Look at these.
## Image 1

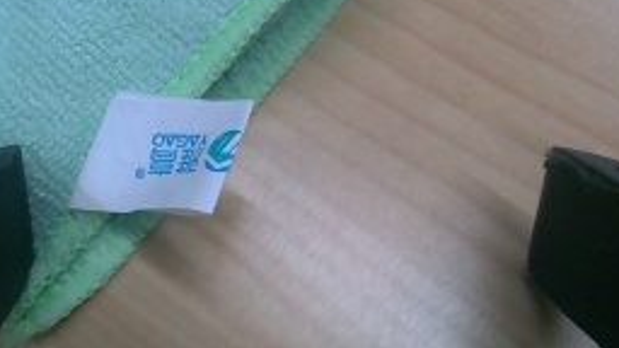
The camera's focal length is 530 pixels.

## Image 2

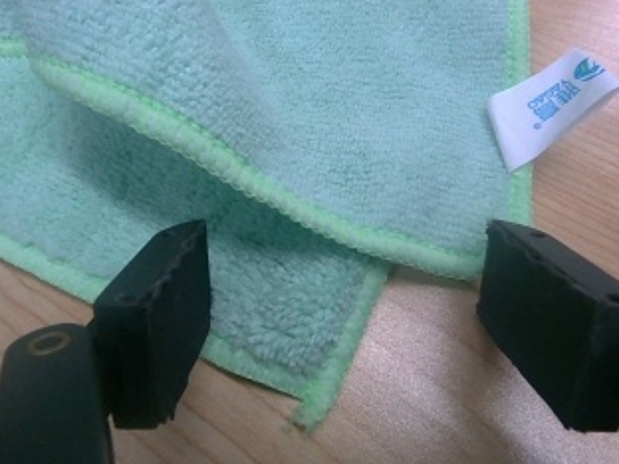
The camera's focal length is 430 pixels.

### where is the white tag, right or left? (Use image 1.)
Left

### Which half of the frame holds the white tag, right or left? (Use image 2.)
Right

